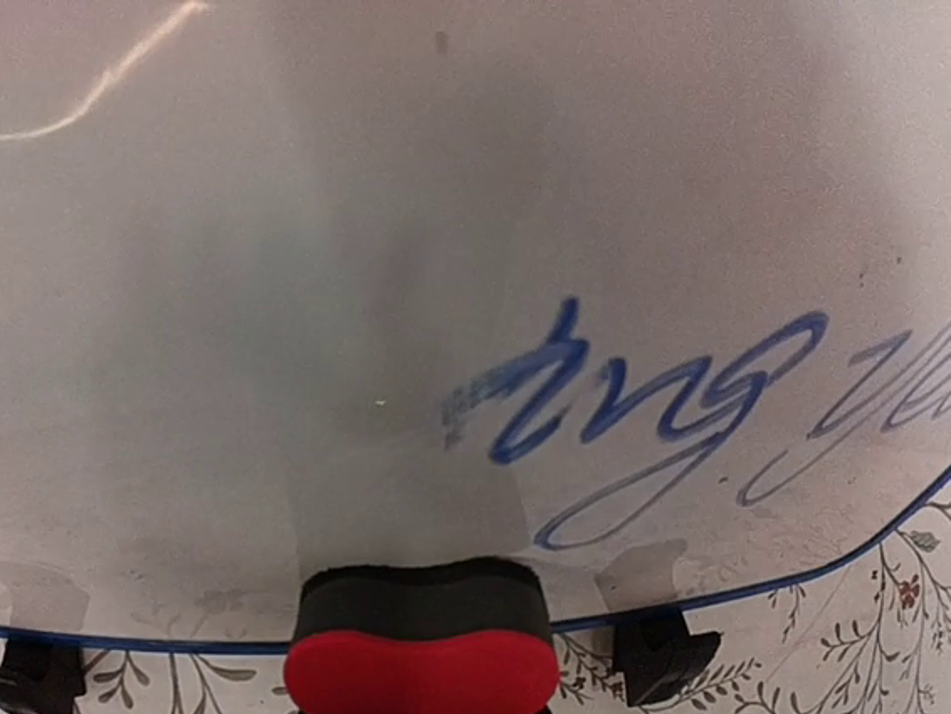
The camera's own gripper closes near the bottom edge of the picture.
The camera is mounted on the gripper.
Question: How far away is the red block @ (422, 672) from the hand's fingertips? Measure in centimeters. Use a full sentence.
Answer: The distance from the fingertips to the red block @ (422, 672) is 2.9 centimetres.

